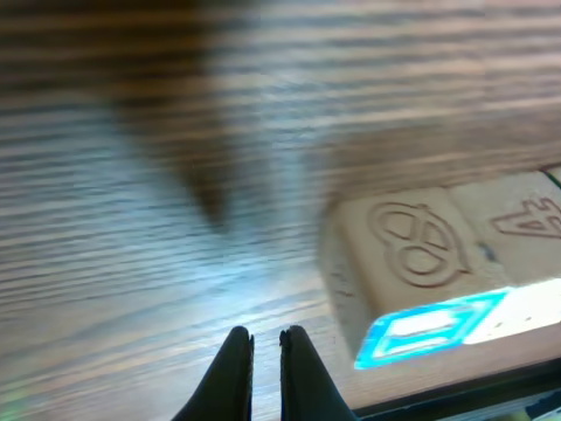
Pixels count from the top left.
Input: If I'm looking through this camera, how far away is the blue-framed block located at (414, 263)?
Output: 8.4 cm
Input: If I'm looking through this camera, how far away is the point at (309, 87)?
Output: 6.6 cm
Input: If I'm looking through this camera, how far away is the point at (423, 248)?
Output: 8.6 cm
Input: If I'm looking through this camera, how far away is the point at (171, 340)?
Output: 12.6 cm
